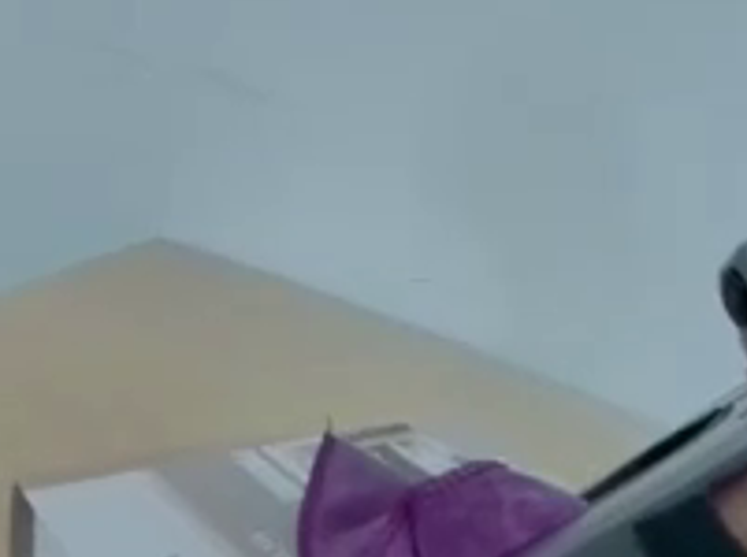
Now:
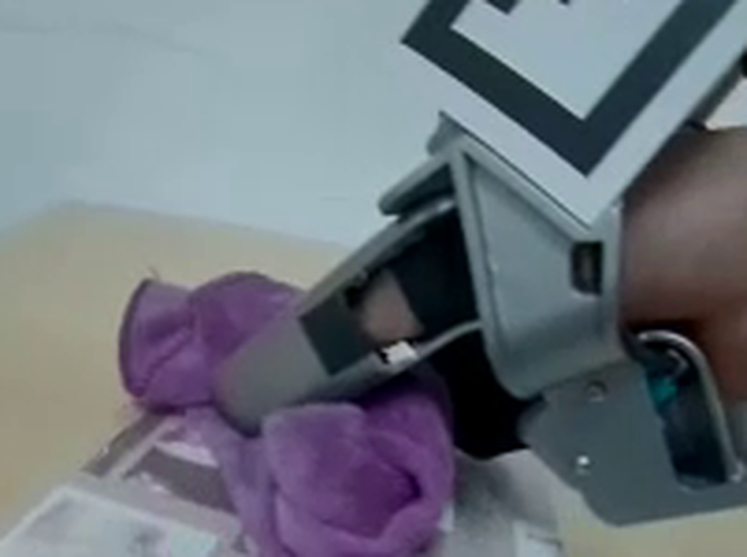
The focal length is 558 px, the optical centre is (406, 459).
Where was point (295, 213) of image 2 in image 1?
[377, 288]
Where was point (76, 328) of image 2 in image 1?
[154, 367]
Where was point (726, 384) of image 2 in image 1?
moved
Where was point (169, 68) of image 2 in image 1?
[280, 131]
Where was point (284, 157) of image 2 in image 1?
[375, 234]
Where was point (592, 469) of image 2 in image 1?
moved
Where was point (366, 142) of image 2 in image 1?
[454, 231]
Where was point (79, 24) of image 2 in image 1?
[203, 74]
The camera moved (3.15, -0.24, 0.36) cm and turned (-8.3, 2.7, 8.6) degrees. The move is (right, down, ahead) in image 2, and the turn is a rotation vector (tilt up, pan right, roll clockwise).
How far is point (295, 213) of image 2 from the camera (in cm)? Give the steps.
In image 1: (377, 288)
Lens distortion: too large to triangulate
Estimated depth ≈ 71.5 cm
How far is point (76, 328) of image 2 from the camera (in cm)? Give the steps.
In image 1: (154, 367)
Lens distortion: too large to triangulate
Estimated depth ≈ 33.0 cm
